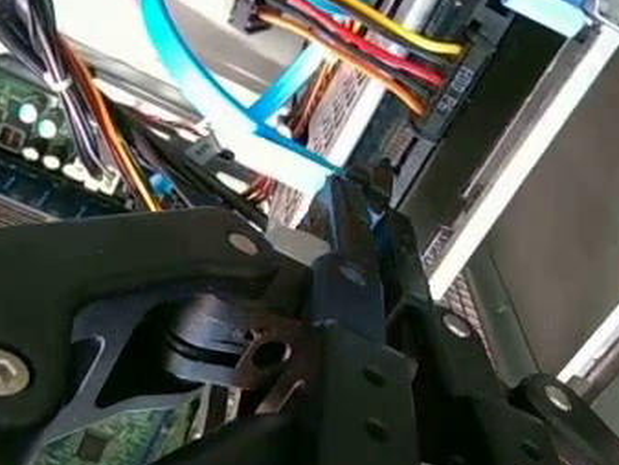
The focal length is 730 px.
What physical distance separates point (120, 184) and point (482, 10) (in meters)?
0.197

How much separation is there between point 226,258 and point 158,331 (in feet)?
0.049

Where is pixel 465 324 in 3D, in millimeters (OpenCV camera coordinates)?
(27, 16, 126)

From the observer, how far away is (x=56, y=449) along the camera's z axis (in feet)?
1.323

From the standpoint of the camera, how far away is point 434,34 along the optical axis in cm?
17.3

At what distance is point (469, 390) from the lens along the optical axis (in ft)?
0.346

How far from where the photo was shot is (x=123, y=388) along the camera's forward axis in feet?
0.336

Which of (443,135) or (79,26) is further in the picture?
(79,26)

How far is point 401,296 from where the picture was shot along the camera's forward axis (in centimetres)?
12.7

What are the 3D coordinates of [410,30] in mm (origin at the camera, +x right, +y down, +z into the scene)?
(22, -43, 160)

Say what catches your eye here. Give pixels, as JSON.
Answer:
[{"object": "light-blue cable", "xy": [162, 24]}]

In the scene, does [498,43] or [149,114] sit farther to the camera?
[149,114]

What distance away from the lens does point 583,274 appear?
239 millimetres

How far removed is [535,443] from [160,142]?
20.6 cm

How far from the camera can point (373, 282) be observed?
0.122 meters

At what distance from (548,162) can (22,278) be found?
0.254 m

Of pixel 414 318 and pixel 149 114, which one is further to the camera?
pixel 149 114

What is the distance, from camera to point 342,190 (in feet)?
0.503
